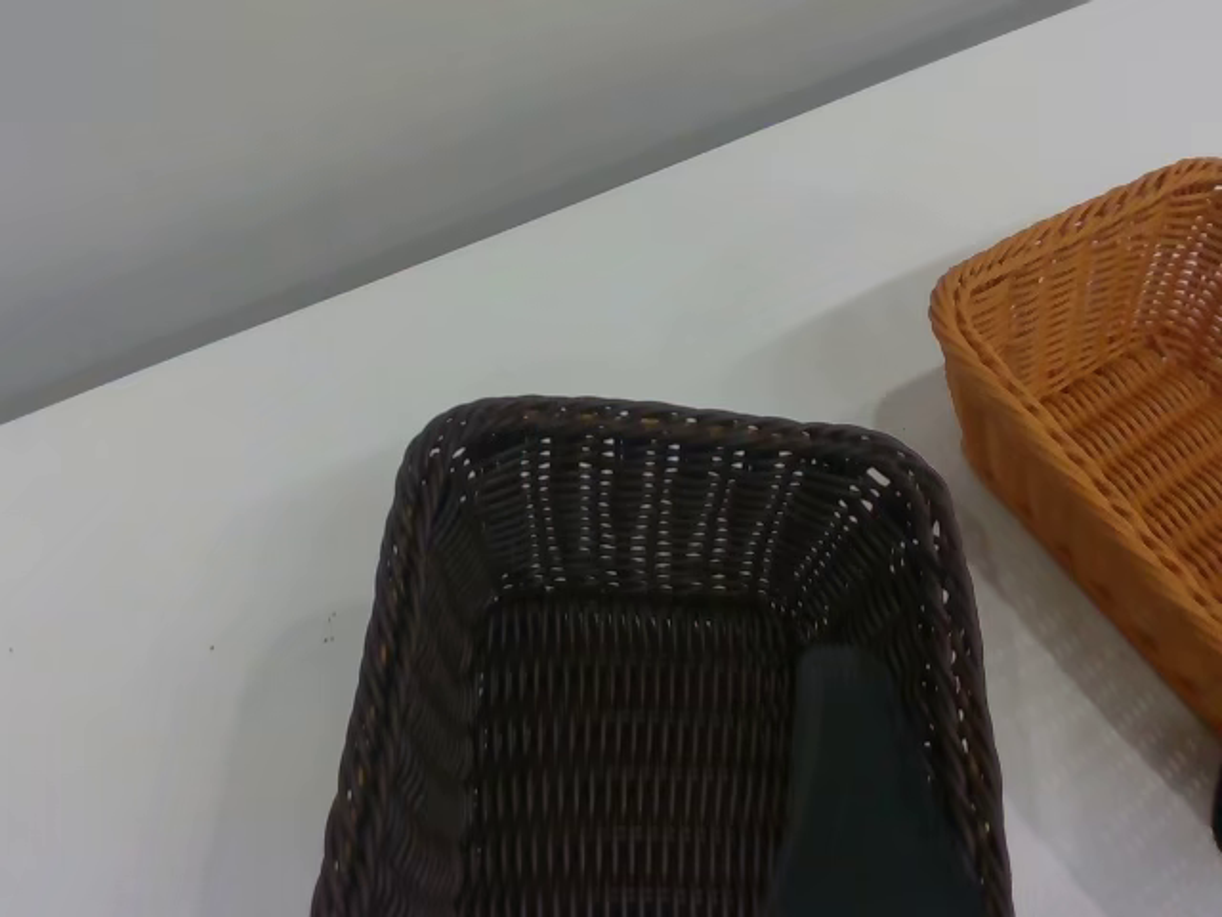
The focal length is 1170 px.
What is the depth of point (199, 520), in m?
0.537
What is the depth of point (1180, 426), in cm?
58.0
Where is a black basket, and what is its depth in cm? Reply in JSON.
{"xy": [671, 669], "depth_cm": 48.9}
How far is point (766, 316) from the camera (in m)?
0.628
